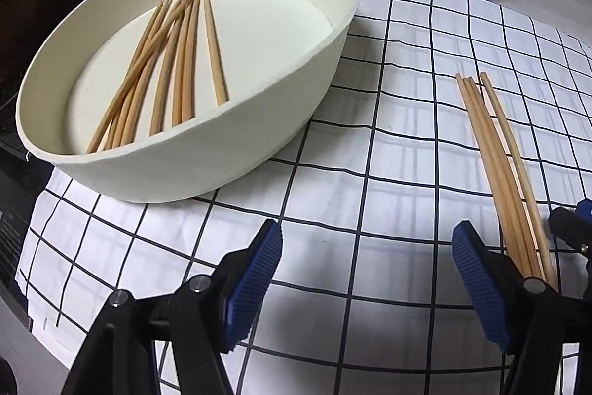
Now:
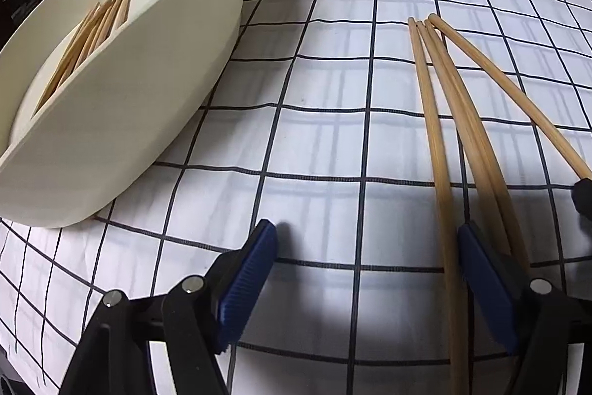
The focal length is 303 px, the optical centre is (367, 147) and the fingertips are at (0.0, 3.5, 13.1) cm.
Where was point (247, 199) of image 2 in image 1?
[357, 193]
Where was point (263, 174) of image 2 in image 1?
[366, 177]
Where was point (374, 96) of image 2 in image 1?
[439, 130]
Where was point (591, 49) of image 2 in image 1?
[584, 108]
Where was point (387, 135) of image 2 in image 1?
[450, 159]
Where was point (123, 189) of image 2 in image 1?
[236, 177]
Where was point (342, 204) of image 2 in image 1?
[424, 201]
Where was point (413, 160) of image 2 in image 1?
[468, 177]
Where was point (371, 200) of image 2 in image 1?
[444, 200]
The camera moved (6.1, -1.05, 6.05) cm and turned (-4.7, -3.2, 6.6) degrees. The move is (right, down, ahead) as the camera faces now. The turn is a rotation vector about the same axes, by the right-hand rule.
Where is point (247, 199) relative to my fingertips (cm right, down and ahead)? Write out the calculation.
Match in image 1: (357, 193)
Lens distortion: small
Without the rotation = (357, 193) rotated by (4.7, 3.2, -6.6) degrees = (378, 168)
Parallax in x = 378 - 247 = 131 px
Pixels from centre = 378 - 367 = 11 px
Depth = (focal length * move right - pixels from centre * move ahead) / parallax = (303 * 6.1 - 11 * 6.05) / 131 = (1848.3 - 66.55) / 131 = 1781.75 / 131 = 13.6 cm
Right of the camera: about -5.8 cm
Down from the camera: about 2.5 cm
Offset = (right, down, depth) - fingertips = (-5.8, 2.5, 13.6) - (0.0, 3.5, 13.1) = (-5.8, -1.0, 0.5) cm
Would the fingertips close on that exact spot? no
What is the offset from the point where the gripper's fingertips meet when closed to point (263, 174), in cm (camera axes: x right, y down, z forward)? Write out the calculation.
Match in image 1: (366, 177)
Lens distortion: small
Without the rotation = (366, 177) rotated by (4.7, 3.2, -6.6) degrees = (385, 151)
Parallax in x = 385 - 263 = 122 px
Pixels from centre = 385 - 367 = 18 px
Depth = (focal length * move right - pixels from centre * move ahead) / parallax = (303 * 6.1 - 18 * 6.05) / 122 = (1848.3 - 108.9) / 122 = 1739.4 / 122 = 14.3 cm
Right of the camera: about -5.2 cm
Down from the camera: about 1.3 cm
Offset = (right, down, depth) - fingertips = (-5.2, 1.3, 14.3) - (0.0, 3.5, 13.1) = (-5.2, -2.2, 1.2) cm
Would the fingertips close on that exact spot? no
